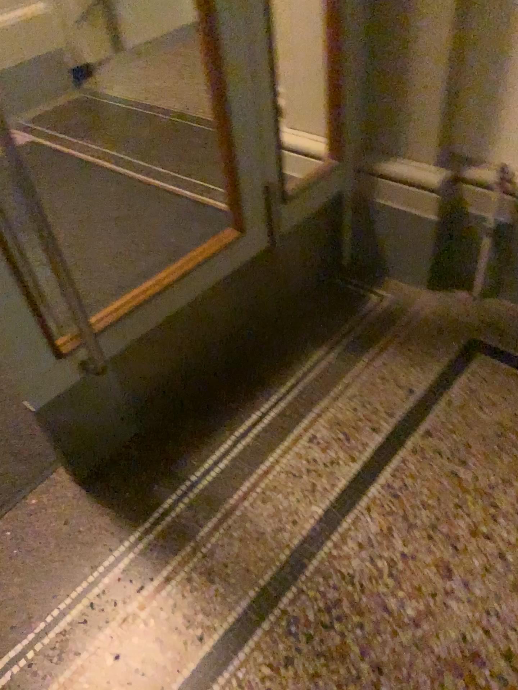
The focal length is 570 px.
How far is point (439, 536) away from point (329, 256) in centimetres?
109

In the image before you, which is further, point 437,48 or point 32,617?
point 437,48

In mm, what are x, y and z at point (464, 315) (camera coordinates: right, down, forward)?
(679, -74, 1888)

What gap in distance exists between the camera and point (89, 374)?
56.7 inches

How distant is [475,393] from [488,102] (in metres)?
0.84

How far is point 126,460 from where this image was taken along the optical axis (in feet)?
5.31

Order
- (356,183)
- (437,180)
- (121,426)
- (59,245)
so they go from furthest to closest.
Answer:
(59,245) → (356,183) → (437,180) → (121,426)

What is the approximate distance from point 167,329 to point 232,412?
318 millimetres

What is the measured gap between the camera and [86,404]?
1.50m

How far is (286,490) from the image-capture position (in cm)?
150

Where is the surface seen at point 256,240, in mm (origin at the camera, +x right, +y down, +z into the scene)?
(-5, -302, 1770)

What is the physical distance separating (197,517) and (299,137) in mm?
1340

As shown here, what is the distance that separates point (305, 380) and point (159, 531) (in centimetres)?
62

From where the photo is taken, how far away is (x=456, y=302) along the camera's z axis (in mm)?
1934

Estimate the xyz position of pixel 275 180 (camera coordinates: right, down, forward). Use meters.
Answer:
(0.05, -0.48, 1.73)

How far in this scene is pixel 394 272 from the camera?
2043 mm

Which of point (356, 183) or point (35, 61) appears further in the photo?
point (35, 61)

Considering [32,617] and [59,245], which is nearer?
[32,617]

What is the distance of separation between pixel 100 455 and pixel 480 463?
3.39 feet

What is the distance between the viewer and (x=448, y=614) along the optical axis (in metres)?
1.24

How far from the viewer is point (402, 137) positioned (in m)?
1.78

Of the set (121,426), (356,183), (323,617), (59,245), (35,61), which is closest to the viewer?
(323,617)

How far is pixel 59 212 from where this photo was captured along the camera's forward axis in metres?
2.66
